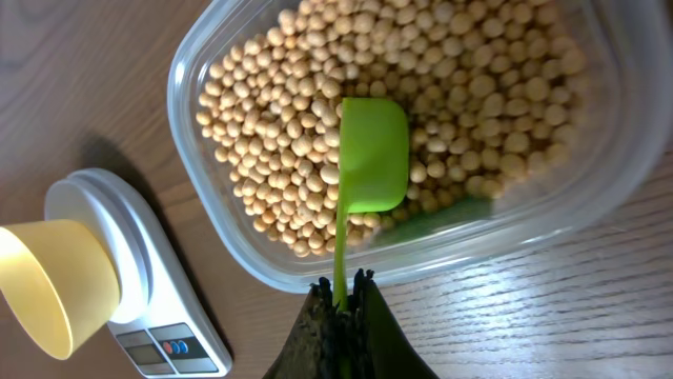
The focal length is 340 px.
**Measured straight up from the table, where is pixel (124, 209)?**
2.6 centimeters

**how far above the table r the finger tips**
10.4 centimeters

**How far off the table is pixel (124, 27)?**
0.0 centimeters

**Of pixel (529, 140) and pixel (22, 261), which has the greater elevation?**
Pixel (22, 261)

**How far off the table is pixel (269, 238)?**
6.2 centimeters

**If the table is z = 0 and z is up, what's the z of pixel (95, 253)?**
4.9 centimeters

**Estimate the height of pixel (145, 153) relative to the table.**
0.0 centimeters

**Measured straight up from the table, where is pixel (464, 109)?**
4.6 centimeters

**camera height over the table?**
17.4 centimeters

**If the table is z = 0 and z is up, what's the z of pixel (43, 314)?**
7.0 centimeters

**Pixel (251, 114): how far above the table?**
6.0 centimeters

